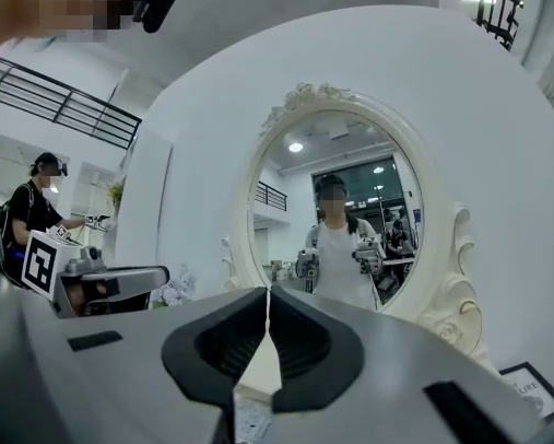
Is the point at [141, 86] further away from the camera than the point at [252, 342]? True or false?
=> True.
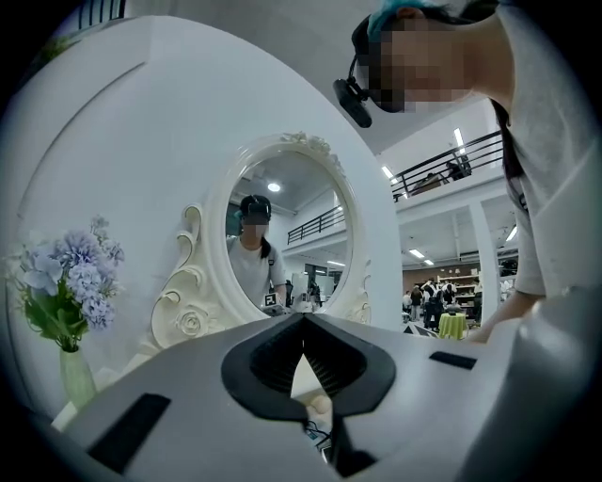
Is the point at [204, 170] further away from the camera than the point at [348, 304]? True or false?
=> False.
